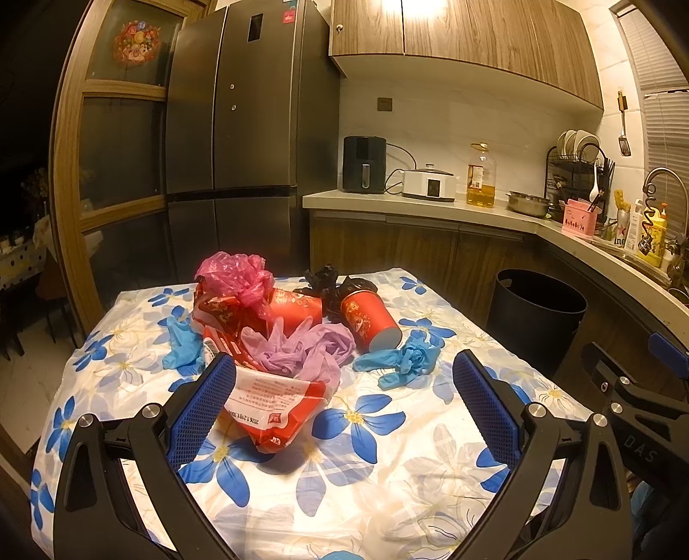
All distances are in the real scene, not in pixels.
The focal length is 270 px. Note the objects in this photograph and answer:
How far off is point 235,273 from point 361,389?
22.4cm

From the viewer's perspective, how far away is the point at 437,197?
1142mm

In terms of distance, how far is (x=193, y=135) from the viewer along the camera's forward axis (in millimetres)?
913

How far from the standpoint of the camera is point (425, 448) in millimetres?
231

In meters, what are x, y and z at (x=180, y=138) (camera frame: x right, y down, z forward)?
(-0.747, -0.660, 0.932)

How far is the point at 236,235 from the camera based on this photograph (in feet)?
3.426

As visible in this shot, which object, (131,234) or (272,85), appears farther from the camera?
(131,234)

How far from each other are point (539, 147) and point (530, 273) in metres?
1.250

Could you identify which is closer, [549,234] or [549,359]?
[549,359]

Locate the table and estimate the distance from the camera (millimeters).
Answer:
(370, 486), 189 millimeters

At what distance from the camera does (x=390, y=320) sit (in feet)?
1.176

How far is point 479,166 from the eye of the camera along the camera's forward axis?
112.4cm

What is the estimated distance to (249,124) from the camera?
0.851 meters

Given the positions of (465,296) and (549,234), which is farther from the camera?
(465,296)

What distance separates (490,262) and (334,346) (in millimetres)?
896

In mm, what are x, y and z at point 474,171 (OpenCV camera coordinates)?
(667, -560, 1146)

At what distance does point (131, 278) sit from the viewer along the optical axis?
1.044 meters

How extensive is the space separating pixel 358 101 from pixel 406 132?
1.138 feet
